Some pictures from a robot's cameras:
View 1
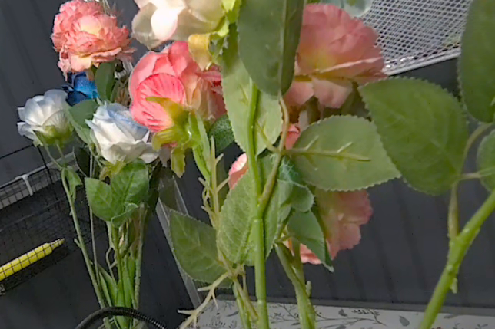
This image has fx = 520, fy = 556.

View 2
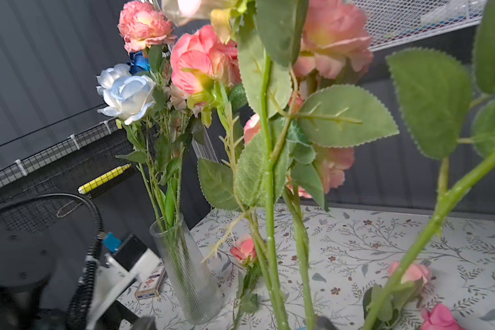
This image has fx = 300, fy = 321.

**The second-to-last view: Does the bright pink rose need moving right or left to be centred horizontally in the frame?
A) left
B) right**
B)

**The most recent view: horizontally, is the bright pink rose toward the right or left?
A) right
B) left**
A)

